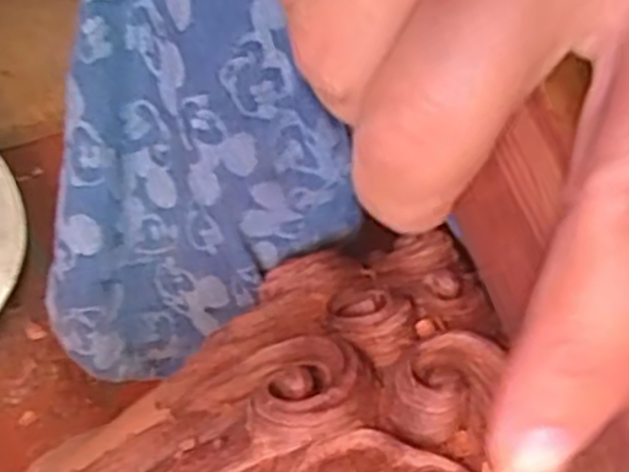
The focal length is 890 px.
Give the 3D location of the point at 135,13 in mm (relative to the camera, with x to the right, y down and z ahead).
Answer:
(-76, -93, 382)

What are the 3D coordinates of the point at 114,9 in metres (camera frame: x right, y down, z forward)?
(-0.084, -0.093, 0.374)

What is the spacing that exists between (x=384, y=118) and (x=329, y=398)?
0.21 meters

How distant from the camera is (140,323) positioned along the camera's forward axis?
0.47 meters

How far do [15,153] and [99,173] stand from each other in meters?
0.38

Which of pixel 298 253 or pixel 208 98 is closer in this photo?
pixel 208 98

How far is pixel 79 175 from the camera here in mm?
405

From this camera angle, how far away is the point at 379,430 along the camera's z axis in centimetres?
32.8

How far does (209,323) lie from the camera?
46.9 cm

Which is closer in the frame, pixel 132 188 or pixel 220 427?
pixel 220 427

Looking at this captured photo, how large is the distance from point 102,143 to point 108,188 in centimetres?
2.2

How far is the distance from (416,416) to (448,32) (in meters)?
0.22

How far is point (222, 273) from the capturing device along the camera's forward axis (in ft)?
1.48

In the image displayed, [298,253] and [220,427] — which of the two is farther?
[298,253]

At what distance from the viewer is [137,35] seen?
38.8 cm

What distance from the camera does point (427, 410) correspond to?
0.32 m

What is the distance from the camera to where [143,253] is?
45.3 cm

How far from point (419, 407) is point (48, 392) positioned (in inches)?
13.79

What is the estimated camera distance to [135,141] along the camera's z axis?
1.366 feet

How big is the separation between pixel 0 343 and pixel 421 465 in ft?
1.30

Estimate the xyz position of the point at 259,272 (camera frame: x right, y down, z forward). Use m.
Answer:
(-0.028, 0.018, 0.434)
